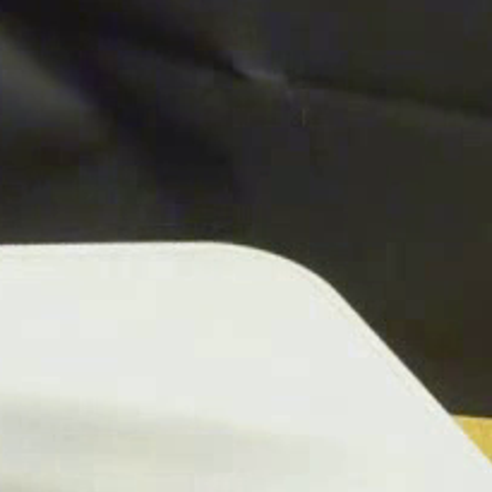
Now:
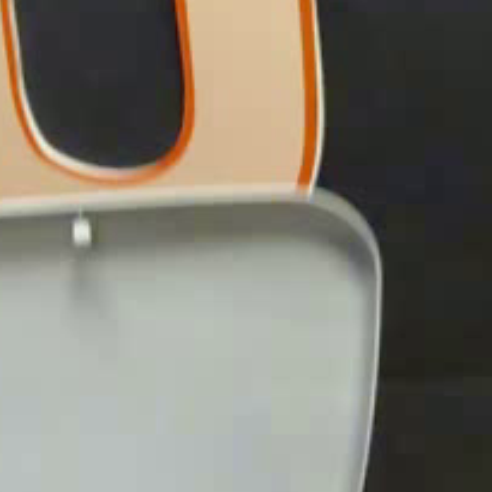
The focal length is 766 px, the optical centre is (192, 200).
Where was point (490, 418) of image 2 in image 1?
[420, 157]
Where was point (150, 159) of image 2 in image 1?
out of view
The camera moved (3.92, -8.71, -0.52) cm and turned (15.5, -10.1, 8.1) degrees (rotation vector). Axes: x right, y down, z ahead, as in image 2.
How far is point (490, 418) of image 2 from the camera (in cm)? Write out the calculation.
Same point in image 1: (420, 157)
Lens distortion: too large to triangulate
Estimated depth ≈ 42.5 cm
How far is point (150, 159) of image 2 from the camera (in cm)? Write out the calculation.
Same point in image 1: out of view, so can't triangulate
Estimated depth ≈ 43.1 cm
